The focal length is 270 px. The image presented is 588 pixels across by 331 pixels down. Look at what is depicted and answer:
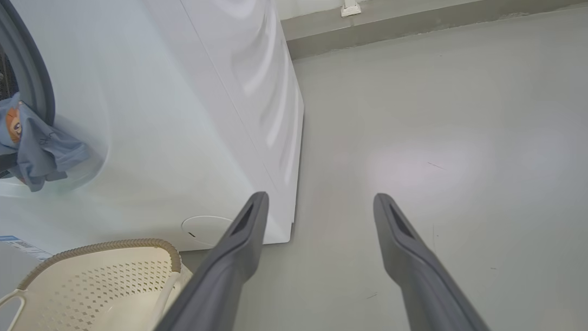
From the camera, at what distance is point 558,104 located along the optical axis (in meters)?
0.462

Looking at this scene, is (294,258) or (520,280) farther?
(294,258)

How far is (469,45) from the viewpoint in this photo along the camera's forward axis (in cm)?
66.0

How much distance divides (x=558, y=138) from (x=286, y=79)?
50.5 centimetres

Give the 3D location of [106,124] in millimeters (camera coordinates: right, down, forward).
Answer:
(-182, -40, 265)

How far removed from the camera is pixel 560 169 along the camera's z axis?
0.384m

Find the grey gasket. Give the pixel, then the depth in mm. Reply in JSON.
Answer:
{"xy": [39, 80], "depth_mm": 251}

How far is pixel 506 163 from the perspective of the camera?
0.421 metres

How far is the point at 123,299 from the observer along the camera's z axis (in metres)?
0.466

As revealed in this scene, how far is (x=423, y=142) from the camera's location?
1.649 feet

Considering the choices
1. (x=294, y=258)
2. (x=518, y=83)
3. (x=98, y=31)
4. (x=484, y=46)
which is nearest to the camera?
(x=98, y=31)

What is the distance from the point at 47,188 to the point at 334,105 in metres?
0.551

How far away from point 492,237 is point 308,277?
0.903ft

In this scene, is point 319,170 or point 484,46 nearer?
point 319,170

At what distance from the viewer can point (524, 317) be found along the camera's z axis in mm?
290

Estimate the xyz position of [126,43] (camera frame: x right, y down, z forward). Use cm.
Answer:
(-12.5, -9.2, 19.9)

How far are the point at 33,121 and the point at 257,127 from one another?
228mm

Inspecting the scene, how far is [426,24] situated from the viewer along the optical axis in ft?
2.412
